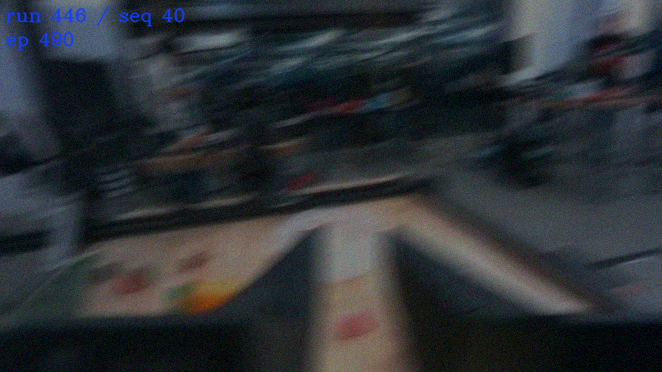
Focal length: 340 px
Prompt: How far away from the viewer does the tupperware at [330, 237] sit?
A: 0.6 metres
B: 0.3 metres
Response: A

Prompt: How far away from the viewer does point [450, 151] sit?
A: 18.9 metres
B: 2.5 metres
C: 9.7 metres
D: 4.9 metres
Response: D

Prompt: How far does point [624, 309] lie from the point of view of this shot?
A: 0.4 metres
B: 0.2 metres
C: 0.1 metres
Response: A

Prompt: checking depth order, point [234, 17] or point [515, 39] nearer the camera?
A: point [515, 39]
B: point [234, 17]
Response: A

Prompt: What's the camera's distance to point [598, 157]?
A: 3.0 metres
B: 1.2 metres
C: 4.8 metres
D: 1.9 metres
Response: A

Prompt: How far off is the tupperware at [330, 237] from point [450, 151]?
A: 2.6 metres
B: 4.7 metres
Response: B

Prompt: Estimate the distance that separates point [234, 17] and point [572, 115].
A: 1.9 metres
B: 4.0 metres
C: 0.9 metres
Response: B

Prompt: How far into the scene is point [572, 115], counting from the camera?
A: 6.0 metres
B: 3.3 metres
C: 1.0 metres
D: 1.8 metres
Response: B

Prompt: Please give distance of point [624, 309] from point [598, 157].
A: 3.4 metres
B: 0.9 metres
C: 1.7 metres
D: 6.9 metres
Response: A

